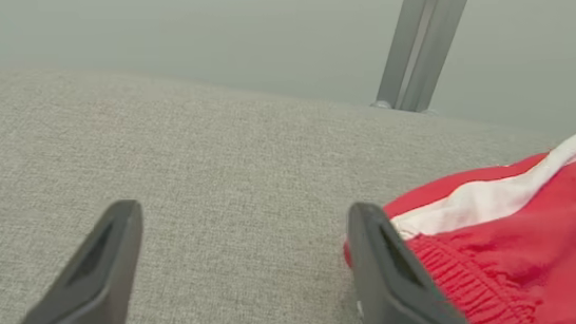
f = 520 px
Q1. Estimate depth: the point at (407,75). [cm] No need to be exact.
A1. Somewhere near 79 cm.

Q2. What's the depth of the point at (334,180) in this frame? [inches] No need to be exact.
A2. About 13 in.

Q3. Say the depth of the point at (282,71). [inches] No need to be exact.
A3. Its depth is about 31 in.

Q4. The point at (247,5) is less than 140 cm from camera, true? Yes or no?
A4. yes

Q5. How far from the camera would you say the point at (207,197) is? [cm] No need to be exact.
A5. That's 30 cm.

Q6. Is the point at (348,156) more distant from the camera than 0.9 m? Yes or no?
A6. no

